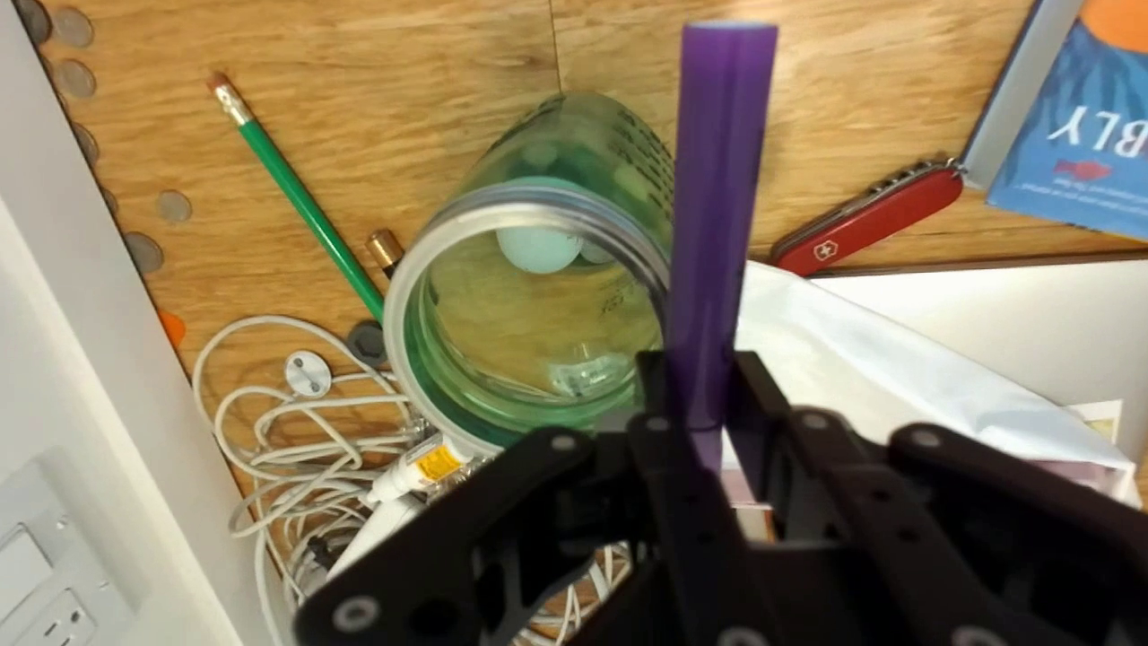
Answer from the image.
Of the purple marker and the red pocket knife, the one farther from the camera is the red pocket knife.
Relative to the camera, the green pencil sits at a depth of 12.7 inches.
Edge to edge, the red pocket knife spans 0.9 inches.
